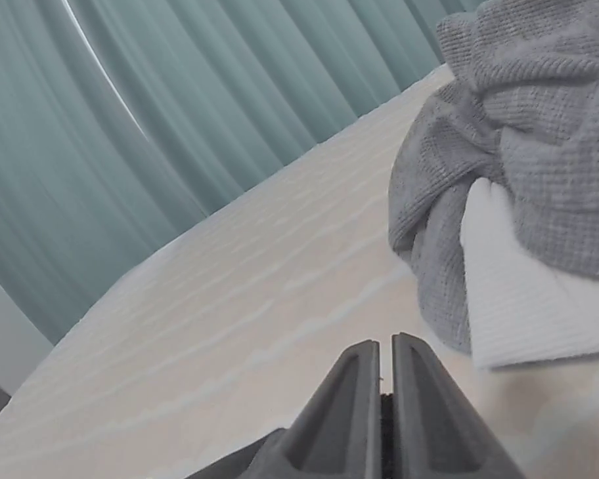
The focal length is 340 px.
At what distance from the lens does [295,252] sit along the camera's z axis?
1.348 feet

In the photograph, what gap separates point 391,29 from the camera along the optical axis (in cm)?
111.6

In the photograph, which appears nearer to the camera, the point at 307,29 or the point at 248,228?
the point at 248,228

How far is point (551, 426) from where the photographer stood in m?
0.100

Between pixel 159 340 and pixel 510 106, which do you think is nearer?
pixel 510 106

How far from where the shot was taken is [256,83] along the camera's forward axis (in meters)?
1.253

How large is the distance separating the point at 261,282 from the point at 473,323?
0.294 meters

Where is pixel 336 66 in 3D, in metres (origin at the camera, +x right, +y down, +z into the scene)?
(0.126, -0.663, 1.195)

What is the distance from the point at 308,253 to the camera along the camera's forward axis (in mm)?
383

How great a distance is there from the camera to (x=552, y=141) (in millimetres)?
102

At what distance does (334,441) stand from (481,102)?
0.174 metres

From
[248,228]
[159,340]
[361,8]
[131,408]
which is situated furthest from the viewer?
[361,8]

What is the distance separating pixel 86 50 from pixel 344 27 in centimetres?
113.4

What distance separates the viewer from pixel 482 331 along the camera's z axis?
5.06 inches

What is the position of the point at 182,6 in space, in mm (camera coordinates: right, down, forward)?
(-513, -884, 1144)

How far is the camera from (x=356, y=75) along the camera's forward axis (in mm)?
1201

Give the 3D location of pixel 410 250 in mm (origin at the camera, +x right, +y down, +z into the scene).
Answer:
(78, 9, 235)

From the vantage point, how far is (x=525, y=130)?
120 mm

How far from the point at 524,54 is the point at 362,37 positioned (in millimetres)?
1241

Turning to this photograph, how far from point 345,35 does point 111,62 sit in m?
1.003

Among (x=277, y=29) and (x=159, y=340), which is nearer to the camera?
(x=159, y=340)

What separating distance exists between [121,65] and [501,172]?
1574 mm

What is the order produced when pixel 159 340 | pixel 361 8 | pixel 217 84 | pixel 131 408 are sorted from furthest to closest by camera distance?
pixel 217 84, pixel 361 8, pixel 159 340, pixel 131 408
